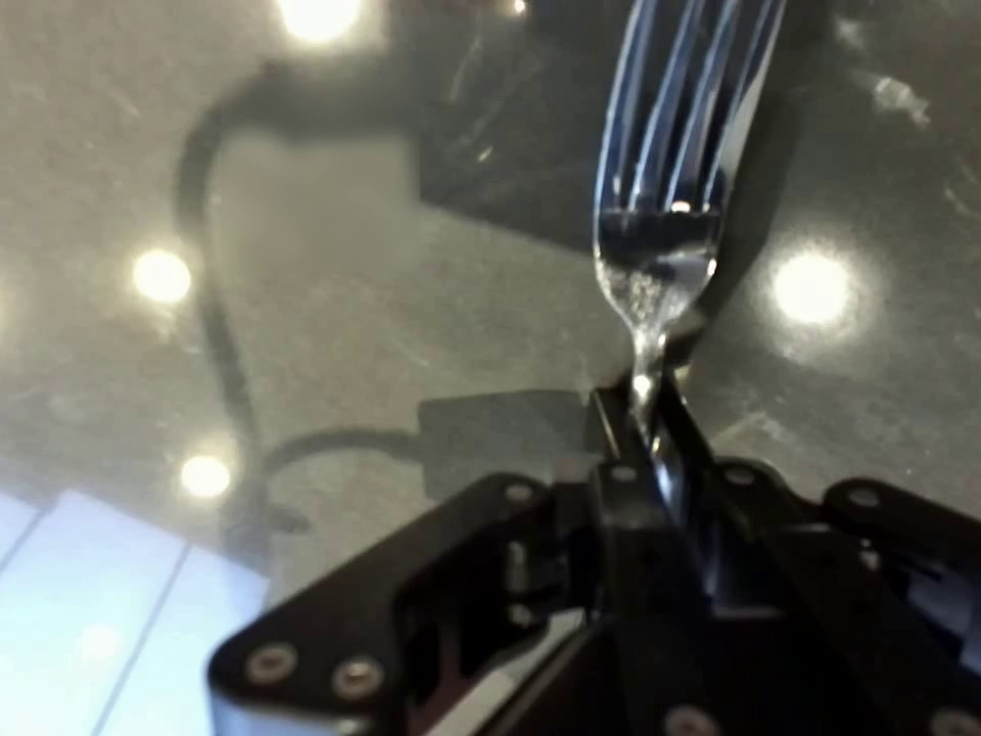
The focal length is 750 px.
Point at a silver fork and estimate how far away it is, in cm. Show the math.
Position in the image: (663, 190)
Opposite edges: (595, 192), (721, 225)
Apparent span = √((721 − 595)² + (225 − 192)²) = 130 px
Real span ≈ 2.6 cm
Depth = focal length × real span / apparent span = 750 × 2.6 / 130 = 15.0 cm
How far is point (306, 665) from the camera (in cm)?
8.4
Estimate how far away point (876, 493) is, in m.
0.120
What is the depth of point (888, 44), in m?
0.135
